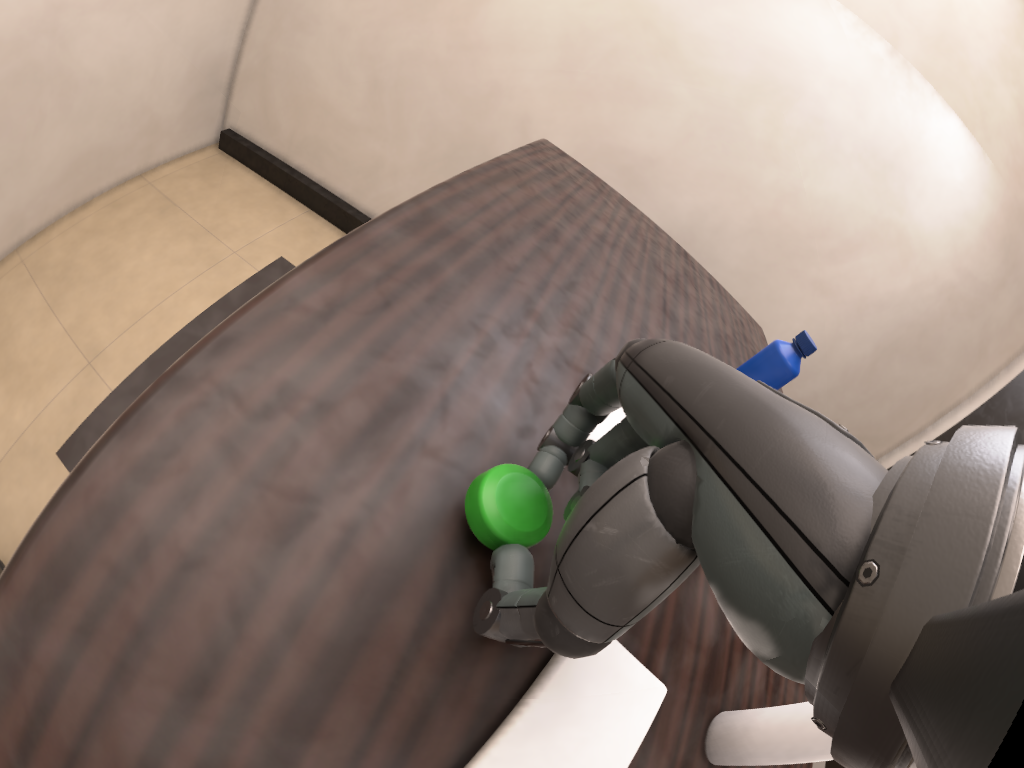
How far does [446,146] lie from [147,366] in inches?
43.86

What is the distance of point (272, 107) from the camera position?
1116mm

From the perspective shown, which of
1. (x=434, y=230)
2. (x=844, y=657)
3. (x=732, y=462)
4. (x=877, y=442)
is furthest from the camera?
(x=877, y=442)

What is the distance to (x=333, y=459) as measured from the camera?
16.8cm

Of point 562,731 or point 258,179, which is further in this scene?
point 258,179

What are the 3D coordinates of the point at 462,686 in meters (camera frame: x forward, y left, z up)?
(0.139, 0.021, -0.131)

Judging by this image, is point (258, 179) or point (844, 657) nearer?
point (844, 657)

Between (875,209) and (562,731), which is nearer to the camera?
(562,731)

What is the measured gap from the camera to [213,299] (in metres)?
0.937

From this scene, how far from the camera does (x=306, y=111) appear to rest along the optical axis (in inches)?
43.65

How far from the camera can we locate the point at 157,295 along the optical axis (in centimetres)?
82.9

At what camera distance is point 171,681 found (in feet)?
0.259

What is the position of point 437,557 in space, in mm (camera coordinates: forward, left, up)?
(169, 34, -79)

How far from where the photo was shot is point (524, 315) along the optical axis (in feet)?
0.992

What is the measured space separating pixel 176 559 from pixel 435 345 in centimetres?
18.1

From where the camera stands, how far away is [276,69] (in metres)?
1.002

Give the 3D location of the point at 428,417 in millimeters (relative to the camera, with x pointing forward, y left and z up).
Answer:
(209, 44, -18)

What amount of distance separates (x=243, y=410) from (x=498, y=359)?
0.158m

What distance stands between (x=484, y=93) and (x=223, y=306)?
1003mm

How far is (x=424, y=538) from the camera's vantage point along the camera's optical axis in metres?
0.171

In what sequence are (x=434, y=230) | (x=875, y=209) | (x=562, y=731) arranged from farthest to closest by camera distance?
1. (x=875, y=209)
2. (x=434, y=230)
3. (x=562, y=731)

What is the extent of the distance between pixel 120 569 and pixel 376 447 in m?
0.134

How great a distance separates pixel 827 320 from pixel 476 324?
4.362 ft
